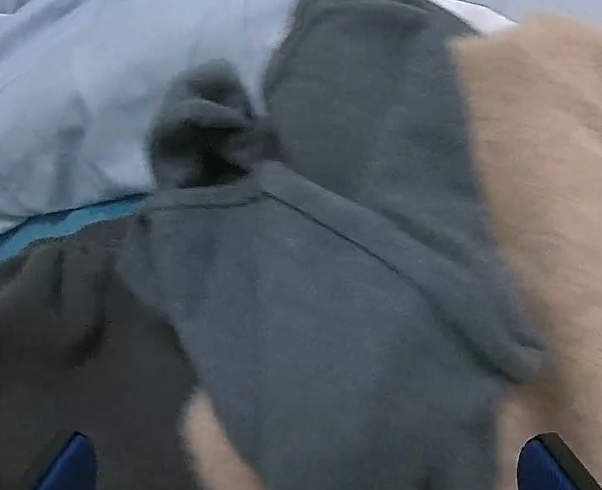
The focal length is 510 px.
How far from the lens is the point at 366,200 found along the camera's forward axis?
0.168 m

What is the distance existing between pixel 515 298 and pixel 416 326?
0.042m

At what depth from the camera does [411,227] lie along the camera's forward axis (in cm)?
16.4

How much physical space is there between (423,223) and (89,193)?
0.331 meters

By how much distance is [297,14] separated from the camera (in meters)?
0.218

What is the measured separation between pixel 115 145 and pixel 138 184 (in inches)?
1.45

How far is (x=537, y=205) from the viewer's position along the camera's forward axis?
169 millimetres

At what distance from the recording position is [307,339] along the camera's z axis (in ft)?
0.497

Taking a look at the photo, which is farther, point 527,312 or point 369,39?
point 369,39

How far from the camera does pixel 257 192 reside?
19.4cm

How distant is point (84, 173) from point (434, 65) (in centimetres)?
31.5

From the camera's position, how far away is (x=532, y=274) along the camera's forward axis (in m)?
0.165

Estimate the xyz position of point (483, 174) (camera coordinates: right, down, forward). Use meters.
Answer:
(0.066, -0.026, 0.177)

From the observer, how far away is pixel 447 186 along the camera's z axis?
0.566 ft

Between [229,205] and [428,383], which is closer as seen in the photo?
[428,383]

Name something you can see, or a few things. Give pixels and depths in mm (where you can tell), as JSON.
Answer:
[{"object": "dark grey garment", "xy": [63, 331]}, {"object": "blue-grey garment", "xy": [334, 323], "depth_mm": 150}]

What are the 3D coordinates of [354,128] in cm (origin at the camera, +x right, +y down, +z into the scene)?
(1.9, -4.2, 17.9)

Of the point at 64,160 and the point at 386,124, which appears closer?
the point at 386,124
